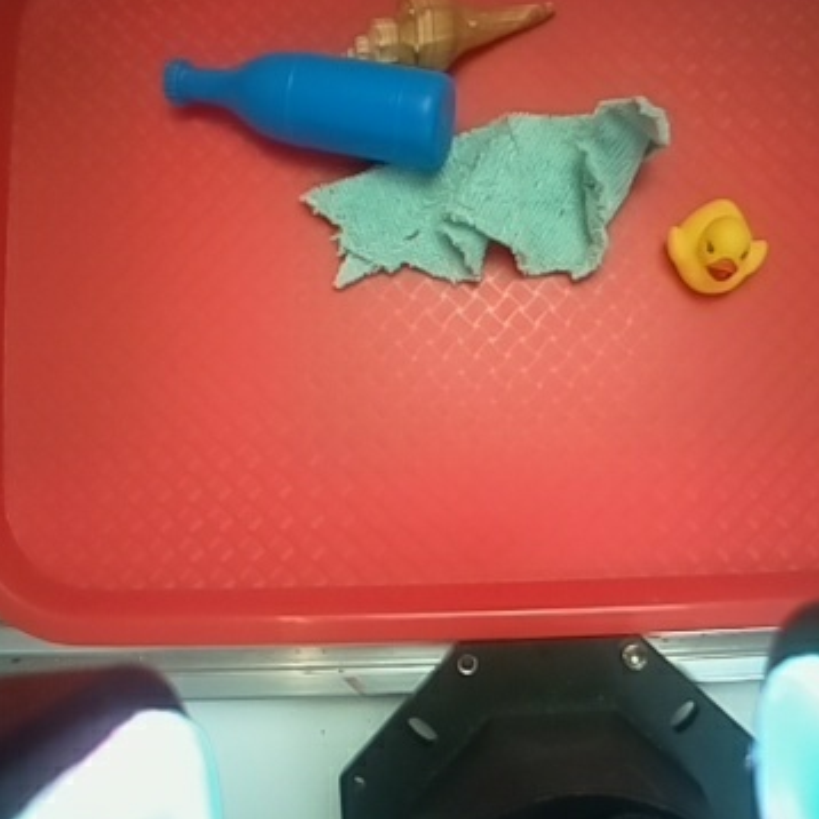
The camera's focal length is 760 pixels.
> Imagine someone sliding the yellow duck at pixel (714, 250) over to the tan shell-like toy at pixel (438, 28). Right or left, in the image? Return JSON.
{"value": "left"}
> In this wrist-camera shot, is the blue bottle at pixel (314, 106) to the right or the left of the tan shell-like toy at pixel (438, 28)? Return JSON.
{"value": "left"}
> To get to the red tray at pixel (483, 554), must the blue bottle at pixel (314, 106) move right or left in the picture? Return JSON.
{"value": "right"}
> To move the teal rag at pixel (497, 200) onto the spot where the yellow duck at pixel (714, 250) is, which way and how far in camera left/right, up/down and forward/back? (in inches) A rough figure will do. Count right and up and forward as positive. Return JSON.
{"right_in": 3, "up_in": -1, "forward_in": 0}
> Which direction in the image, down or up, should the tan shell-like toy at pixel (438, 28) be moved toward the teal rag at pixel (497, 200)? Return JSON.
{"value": "down"}
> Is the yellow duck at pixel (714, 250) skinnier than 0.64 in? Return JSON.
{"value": false}
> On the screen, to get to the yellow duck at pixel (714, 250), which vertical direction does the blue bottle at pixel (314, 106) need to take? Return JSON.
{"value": "down"}
